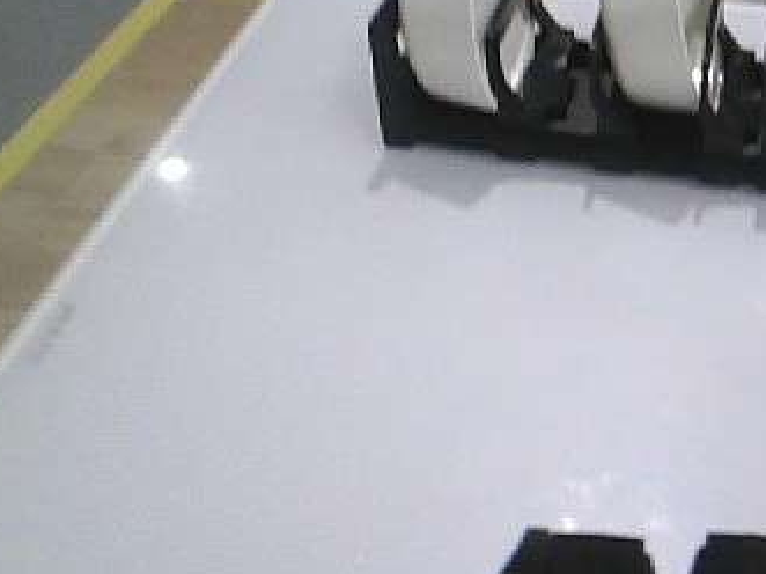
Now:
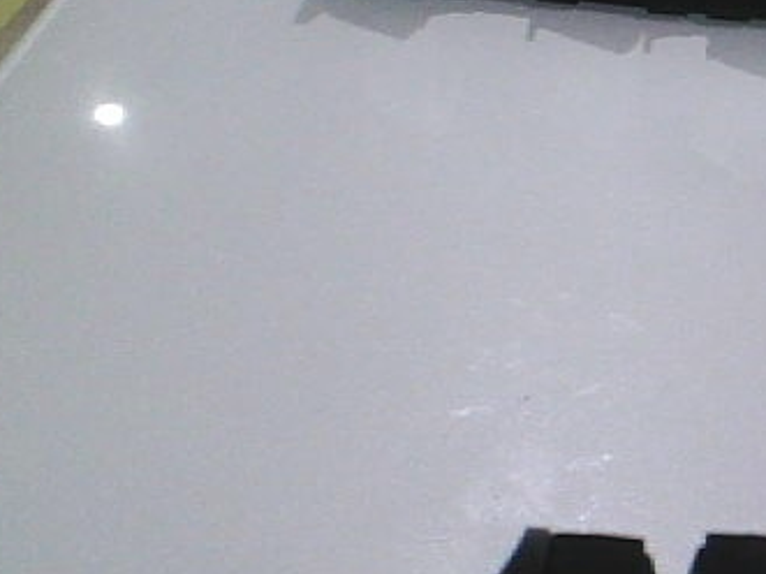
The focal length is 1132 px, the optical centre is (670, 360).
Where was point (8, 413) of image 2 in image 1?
out of view
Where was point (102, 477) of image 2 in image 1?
out of view
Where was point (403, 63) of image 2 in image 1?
[469, 232]
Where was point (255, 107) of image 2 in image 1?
[330, 277]
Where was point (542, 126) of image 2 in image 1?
[597, 299]
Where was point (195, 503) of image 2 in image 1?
out of view
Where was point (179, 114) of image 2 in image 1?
[260, 283]
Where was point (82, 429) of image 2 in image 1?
out of view
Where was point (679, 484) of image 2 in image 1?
out of view
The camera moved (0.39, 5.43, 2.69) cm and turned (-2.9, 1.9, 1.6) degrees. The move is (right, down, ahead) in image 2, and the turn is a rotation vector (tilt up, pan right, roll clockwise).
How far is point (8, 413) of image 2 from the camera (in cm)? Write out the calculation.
In image 1: out of view, so can't triangulate
Depth ≈ 41.8 cm
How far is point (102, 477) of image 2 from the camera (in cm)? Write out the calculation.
In image 1: out of view, so can't triangulate
Depth ≈ 40.0 cm
